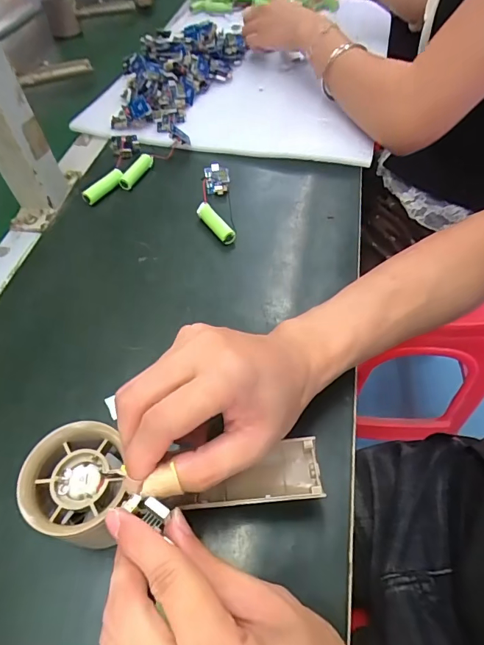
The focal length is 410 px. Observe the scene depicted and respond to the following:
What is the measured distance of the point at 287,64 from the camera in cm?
59.0

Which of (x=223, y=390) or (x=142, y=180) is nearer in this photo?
(x=223, y=390)

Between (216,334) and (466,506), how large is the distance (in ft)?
1.019

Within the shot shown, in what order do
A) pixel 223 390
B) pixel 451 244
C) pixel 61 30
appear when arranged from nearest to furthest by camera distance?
pixel 223 390, pixel 451 244, pixel 61 30

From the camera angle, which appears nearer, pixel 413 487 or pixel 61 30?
pixel 413 487

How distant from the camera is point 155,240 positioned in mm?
396

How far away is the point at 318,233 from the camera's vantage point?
1.292 feet

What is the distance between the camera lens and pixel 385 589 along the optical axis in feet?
1.192

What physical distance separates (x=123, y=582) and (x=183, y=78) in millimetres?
542

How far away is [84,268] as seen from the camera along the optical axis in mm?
383

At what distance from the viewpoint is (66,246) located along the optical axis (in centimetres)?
39.9

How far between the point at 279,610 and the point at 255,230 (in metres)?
0.310

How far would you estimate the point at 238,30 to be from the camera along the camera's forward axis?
610 millimetres

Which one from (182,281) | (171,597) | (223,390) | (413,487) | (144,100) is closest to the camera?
(171,597)

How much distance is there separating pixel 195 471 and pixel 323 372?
0.101m

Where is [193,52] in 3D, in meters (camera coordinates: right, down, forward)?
(-0.064, -0.361, 0.552)

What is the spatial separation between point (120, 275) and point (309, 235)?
179 millimetres

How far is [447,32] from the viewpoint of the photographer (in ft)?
1.310

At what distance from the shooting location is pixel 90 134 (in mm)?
509

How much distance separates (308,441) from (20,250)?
323 millimetres

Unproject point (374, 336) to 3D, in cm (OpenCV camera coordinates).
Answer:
(9.0, 1.0, 28.0)

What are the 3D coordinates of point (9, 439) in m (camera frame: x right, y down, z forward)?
(-0.160, 0.081, 0.284)

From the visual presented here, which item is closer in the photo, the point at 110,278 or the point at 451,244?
the point at 451,244
